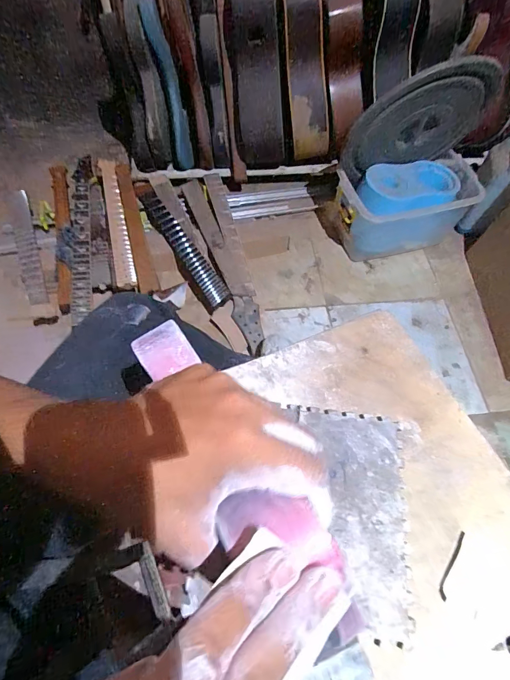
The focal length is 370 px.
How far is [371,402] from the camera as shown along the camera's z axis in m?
0.636

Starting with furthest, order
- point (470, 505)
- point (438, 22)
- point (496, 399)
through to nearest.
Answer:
point (438, 22) → point (496, 399) → point (470, 505)

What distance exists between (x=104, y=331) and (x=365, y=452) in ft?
1.426

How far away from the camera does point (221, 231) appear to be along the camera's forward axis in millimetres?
1199

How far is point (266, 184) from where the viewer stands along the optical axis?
1.393 meters

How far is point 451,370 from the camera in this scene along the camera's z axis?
1087 mm

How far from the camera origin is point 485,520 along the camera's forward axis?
55.8 centimetres

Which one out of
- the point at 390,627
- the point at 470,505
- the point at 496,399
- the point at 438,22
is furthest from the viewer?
the point at 438,22

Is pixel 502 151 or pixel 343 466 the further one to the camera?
pixel 502 151

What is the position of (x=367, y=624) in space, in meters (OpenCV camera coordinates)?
(0.148, 0.375, 0.485)

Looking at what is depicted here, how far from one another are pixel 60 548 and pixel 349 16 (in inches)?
57.54

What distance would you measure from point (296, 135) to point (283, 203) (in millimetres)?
226

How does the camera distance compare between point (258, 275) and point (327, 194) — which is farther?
point (327, 194)

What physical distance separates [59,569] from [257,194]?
1.269 metres

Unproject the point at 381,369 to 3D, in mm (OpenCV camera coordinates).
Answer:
(229, 54, 665)

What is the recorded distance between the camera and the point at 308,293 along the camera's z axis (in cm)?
121.2

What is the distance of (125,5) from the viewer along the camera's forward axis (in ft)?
3.427

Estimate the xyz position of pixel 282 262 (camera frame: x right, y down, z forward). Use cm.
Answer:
(9.5, -26.7, 126.8)

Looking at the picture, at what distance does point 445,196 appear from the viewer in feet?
3.765

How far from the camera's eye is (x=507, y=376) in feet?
3.535

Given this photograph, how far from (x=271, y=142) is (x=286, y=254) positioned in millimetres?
426

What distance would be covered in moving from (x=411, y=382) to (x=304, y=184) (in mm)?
1020
